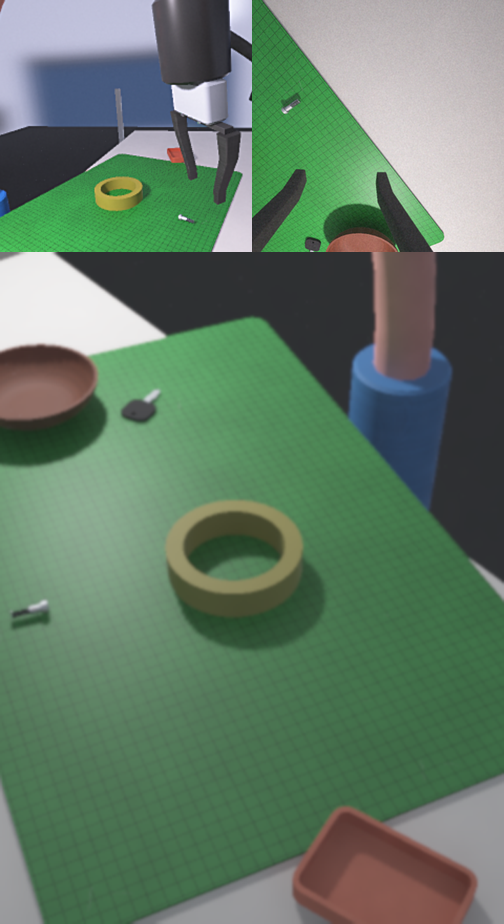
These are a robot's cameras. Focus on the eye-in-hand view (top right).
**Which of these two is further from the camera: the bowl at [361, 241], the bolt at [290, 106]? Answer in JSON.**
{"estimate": "bowl"}

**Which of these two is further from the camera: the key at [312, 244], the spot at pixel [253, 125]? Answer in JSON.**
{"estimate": "key at [312, 244]"}

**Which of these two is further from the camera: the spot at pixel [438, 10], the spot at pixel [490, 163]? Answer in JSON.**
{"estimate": "spot at pixel [490, 163]"}

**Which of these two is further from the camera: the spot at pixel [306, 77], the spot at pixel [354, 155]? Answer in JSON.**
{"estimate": "spot at pixel [354, 155]"}

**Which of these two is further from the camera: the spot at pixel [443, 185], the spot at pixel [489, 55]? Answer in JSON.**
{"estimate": "spot at pixel [443, 185]"}

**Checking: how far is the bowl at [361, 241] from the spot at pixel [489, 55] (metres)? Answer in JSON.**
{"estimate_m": 0.328}

